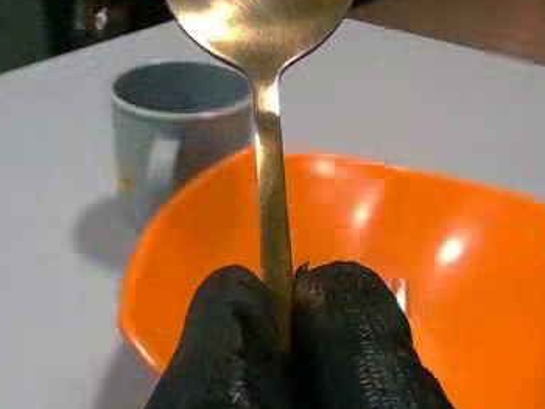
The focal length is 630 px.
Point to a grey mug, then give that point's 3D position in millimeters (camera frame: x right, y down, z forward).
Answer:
[167, 128], at (-50, -36, 300)

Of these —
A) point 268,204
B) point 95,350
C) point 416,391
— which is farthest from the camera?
point 95,350

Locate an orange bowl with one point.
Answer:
(485, 300)

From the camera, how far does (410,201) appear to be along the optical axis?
311mm

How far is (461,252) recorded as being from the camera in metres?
0.301

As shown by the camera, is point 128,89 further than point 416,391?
Yes

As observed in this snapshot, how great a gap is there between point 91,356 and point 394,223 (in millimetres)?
155

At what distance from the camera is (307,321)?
80mm

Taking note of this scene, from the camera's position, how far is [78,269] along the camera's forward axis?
0.326 metres

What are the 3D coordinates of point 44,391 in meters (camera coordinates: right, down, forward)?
(-0.096, 0.078, 0.257)

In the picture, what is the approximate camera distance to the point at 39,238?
34.7 cm

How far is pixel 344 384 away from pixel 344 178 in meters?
0.251

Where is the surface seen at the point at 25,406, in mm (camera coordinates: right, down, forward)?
(-101, 83, 250)

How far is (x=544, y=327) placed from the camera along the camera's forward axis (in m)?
0.261

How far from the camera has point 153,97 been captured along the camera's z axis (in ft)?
1.169

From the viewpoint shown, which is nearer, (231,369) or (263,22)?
(231,369)

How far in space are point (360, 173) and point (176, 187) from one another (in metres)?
0.090

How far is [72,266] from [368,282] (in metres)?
0.271

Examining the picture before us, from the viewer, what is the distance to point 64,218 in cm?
36.6
